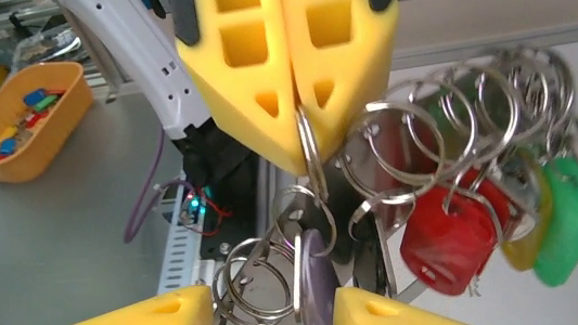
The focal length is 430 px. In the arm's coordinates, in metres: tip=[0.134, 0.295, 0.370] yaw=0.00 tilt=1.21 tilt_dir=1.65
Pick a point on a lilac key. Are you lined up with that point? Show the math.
Lilac key: pixel (316, 275)
Going straight down, the gripper lands: below the picture
Offset right in the picture ≈ 0.009 m
Offset up in the picture ≈ 0.010 m
Picture right, in the arm's axes = (cos(yaw), sin(yaw)) = (cos(0.00), sin(0.00)) = (1.000, 0.000)
Picture up, in the arm's axes = (-sin(yaw), cos(yaw)) = (0.000, 1.000)
Move = offset right × picture right + offset up × picture up = 0.009 × (1.000, 0.000) + 0.010 × (0.000, 1.000) = (0.009, 0.010) m
Goal = tip + move = (0.134, 0.295) + (0.009, 0.010) = (0.143, 0.305) m
Length of the move = √(0.009² + 0.010²) = 0.013 m
Lined up (within 0.02 m)? 0.013 < 0.02, so yes
